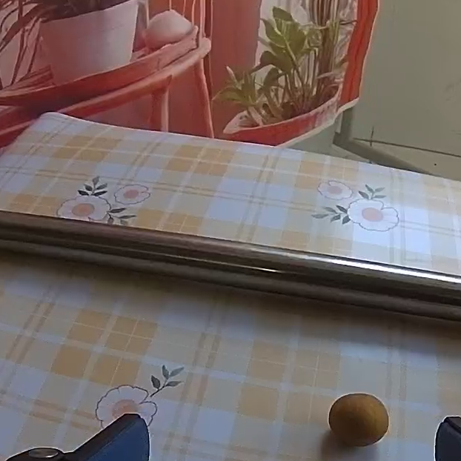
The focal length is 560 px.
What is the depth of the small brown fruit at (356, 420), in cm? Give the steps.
Physical span ≈ 3.0 cm
Edges: (327, 420), (389, 420)
Span in pixels = 389 − 327 = 62 px
Depth = focal length × physical span / span in pixels = 560 × 3.0 / 62 = 27.1 cm
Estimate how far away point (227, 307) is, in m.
0.329
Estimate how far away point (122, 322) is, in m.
0.314
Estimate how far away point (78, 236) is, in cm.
33.3
